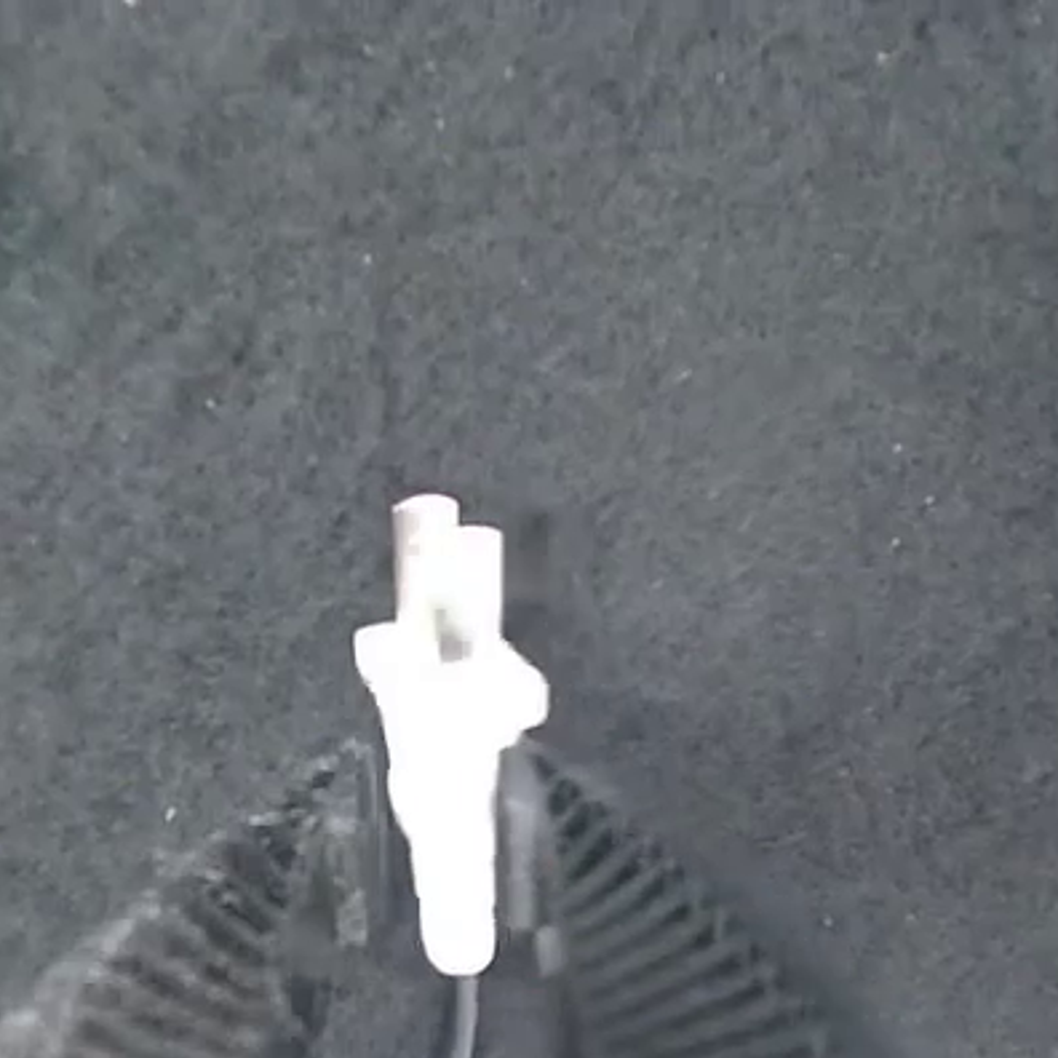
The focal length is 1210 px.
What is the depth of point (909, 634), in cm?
13.8
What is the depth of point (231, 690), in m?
0.13
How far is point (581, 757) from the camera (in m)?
0.14
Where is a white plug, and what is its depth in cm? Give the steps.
Position in the image: (455, 693)
Edges: (388, 749), (546, 711)
Span in pixels = √((546 − 388)² + (749 − 711)²) = 163 px
Physical span ≈ 1.6 cm
Depth = focal length × physical span ÷ span in pixels = 1210 × 1.6 ÷ 163 = 11.9 cm
